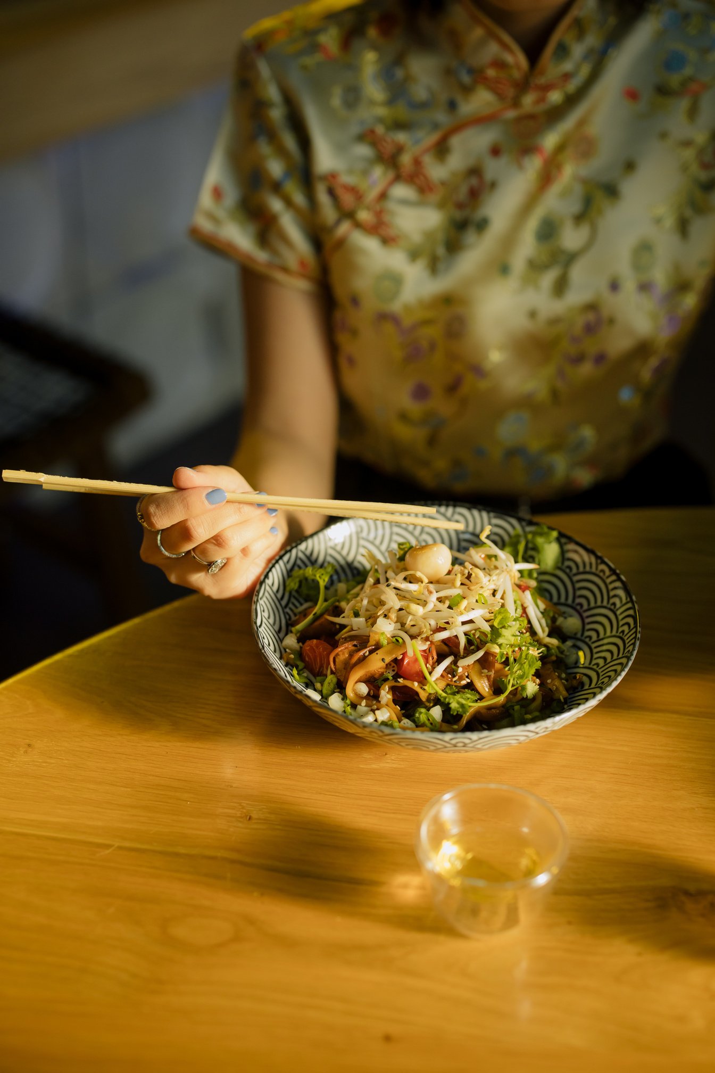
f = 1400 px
* **the glass cup grip opening:** 2.7 in
* **the ceramic bowl length estimate:** 8.4 in
* **the ceramic bowl distance from viewpoint:** 31.5 in
* **d(the ceramic bowl located at (562, 586), the glass cup located at (490, 855)):** 8.3 in
